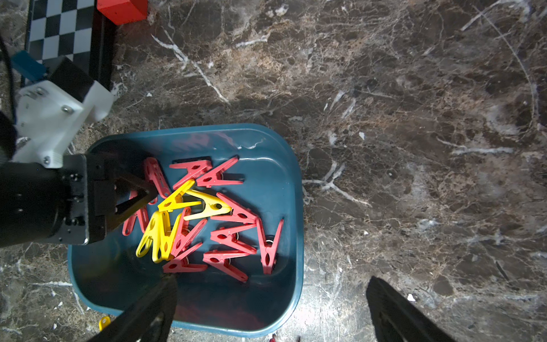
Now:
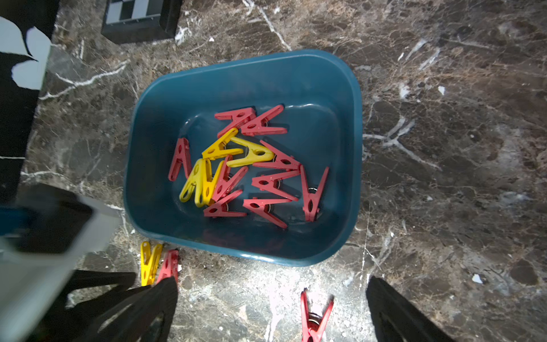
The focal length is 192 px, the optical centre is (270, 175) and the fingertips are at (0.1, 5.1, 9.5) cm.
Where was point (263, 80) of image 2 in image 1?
[213, 140]
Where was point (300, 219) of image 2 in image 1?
[259, 268]
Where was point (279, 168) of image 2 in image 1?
[236, 222]
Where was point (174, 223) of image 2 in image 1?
[131, 288]
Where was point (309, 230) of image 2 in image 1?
[268, 282]
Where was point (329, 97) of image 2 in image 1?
[277, 154]
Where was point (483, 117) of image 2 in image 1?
[396, 157]
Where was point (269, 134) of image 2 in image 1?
[225, 185]
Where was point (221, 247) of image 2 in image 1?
[181, 322]
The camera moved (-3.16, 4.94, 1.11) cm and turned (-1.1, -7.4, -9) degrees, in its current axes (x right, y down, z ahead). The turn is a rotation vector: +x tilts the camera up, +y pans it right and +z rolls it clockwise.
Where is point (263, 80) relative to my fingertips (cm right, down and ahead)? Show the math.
Same point in image 1: (213, 140)
Lens distortion: small
Corrected for the turn = (213, 140) rotated by (1.1, 7.4, 9) degrees = (245, 131)
Disparity in y = 131 - 80 = 51 px
Pixels from centre = 131 - 175 = -44 px
Depth = (focal length · move down - pixels from centre · move ahead) / disparity = (192 · 4.94 - (-44) · 1.11) / 51 = (948.48 - (-48.84)) / 51 = 997.32 / 51 = 19.6 cm
Right of the camera ≈ -0.7 cm
Down from the camera ≈ -9.0 cm
Offset = (right, down, depth) - fingertips = (-0.7, -9.0, 19.6) - (0.1, 5.1, 9.5) = (-0.8, -14.1, 10.1) cm
Between the fingers? no
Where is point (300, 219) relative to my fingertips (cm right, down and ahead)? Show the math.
Same point in image 1: (259, 268)
Lens distortion: small
Corrected for the turn = (259, 268) rotated by (1.1, 7.4, 9) degrees = (270, 262)
Disparity in y = 262 - 219 = 43 px
Pixels from centre = 262 - 175 = 87 px
Depth = (focal length · move down - pixels from centre · move ahead) / disparity = (192 · 4.94 - 87 · 1.11) / 43 = (948.48 - 96.57) / 43 = 851.91 / 43 = 19.8 cm
Right of the camera ≈ 3.1 cm
Down from the camera ≈ 4.2 cm
Offset = (right, down, depth) - fingertips = (3.1, 4.2, 19.8) - (0.1, 5.1, 9.5) = (3.0, -0.9, 10.3) cm
Between the fingers? no
